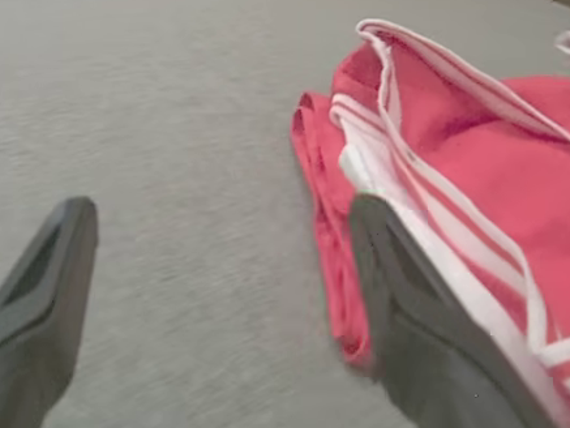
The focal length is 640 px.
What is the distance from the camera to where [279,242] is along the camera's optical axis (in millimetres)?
213

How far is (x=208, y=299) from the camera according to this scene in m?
0.187

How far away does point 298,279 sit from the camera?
0.665 feet

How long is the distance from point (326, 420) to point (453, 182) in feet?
0.309

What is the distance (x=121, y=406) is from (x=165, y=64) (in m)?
0.181

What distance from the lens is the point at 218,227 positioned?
0.692ft

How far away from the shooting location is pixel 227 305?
0.188 metres

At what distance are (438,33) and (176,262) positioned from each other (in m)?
0.295

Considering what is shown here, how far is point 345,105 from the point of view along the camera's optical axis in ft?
0.764

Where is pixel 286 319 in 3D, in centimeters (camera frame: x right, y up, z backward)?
(0.0, -3.0, -19.0)

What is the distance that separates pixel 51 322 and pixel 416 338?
0.151 feet

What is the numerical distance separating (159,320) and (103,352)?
0.73 inches

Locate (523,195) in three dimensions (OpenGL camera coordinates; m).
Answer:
(0.076, 0.006, -0.213)

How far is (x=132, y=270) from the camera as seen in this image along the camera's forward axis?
0.617ft

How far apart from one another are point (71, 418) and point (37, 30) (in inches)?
8.59

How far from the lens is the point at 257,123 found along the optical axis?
26.6 centimetres

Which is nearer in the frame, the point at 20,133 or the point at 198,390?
the point at 198,390

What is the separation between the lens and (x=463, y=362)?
0.259ft

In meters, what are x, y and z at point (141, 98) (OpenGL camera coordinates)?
(-0.060, 0.049, -0.262)
